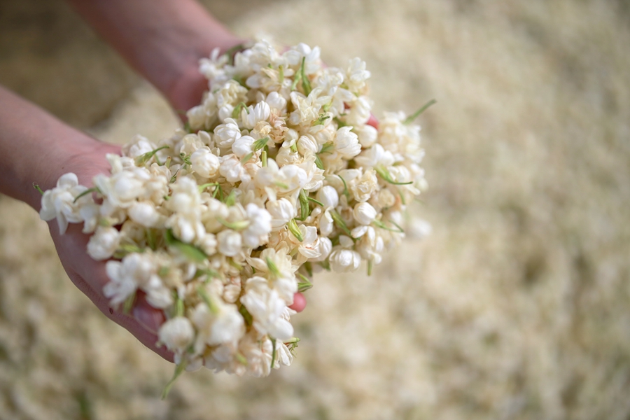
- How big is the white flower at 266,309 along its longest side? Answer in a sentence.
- Taking its longest dimension, the white flower at 266,309 measures about 3.6 cm.
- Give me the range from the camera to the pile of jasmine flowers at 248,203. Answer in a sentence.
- Looking through the camera, the pile of jasmine flowers at 248,203 is about 30.6 cm away.
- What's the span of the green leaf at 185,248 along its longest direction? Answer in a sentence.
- Along its longest axis, the green leaf at 185,248 measures 2.4 cm.
